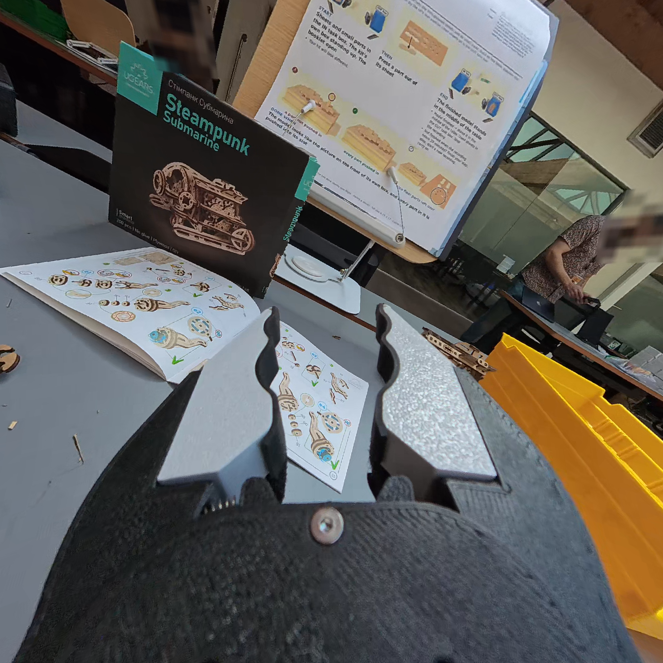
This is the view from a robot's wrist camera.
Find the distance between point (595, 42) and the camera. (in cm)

287.1 centimeters.

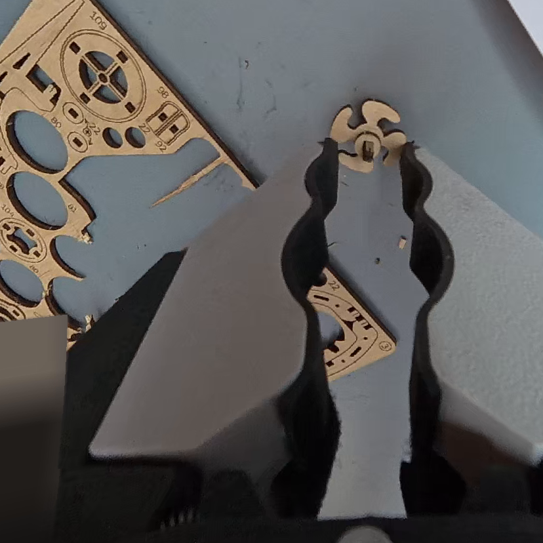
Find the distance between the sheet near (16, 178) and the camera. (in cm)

22.5 centimeters.

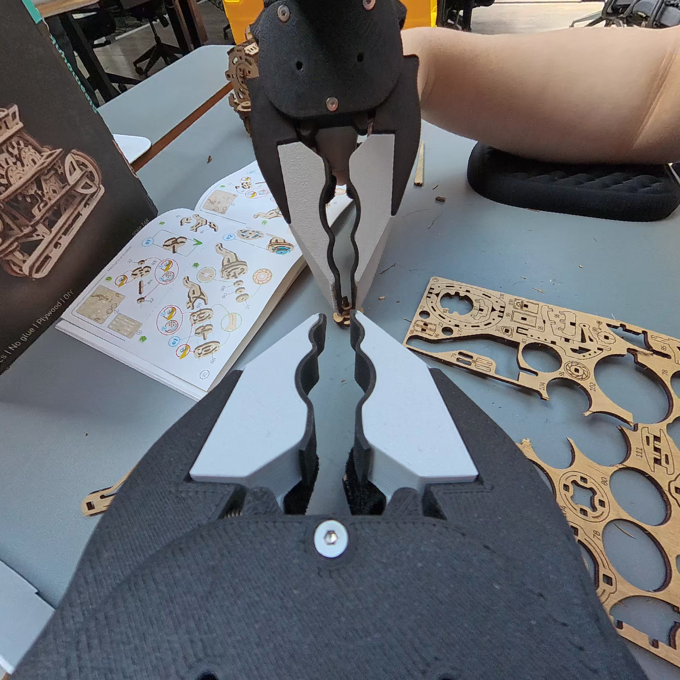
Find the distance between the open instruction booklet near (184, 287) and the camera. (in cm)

21.5 centimeters.

